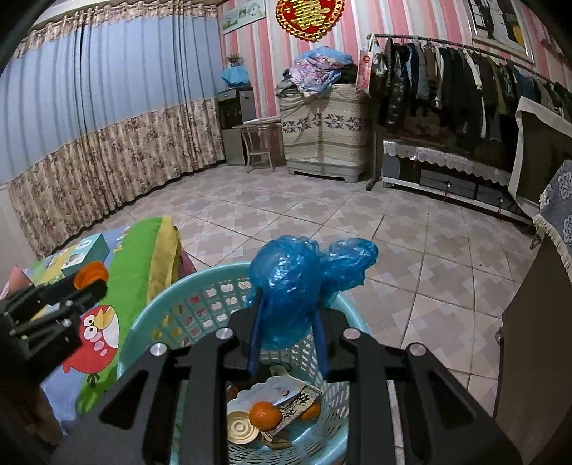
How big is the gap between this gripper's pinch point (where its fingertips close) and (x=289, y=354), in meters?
0.262

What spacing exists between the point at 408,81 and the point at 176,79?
2.496 meters

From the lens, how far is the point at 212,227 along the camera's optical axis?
1.397m

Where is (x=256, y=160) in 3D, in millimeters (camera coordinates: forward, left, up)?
(2572, 372, 904)

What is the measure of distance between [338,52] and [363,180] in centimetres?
127.4

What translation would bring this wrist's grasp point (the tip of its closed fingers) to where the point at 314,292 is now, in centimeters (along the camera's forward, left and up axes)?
(-2.5, -1.3, 0.8)

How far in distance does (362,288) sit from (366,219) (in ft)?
1.938

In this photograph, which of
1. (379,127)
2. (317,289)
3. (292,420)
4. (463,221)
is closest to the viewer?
(317,289)

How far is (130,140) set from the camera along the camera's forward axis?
1.820m

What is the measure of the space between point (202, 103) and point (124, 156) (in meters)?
1.198

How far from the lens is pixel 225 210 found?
158.9cm

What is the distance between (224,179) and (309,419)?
2.331 metres

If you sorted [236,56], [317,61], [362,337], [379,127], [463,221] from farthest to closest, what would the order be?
[236,56], [379,127], [317,61], [463,221], [362,337]

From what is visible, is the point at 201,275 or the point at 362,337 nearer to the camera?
the point at 362,337

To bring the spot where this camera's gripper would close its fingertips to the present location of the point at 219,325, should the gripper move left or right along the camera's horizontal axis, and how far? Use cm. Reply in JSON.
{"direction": "left", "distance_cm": 9.8}

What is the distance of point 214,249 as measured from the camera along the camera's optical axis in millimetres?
1177

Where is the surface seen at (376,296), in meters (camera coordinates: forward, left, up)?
(0.805, -0.358, -0.247)

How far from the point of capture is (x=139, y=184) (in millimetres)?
2097

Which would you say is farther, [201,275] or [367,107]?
[367,107]

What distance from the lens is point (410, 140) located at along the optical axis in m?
1.543

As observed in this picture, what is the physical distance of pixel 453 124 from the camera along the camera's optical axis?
43.12 inches

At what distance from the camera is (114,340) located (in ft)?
0.605

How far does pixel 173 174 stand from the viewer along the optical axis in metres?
2.426

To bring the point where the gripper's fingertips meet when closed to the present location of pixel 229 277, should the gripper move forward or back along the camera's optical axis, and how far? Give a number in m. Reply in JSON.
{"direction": "forward", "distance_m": 0.137}

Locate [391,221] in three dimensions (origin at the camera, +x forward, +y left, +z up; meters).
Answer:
(1.263, -0.657, 0.085)

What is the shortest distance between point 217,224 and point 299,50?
2.062m
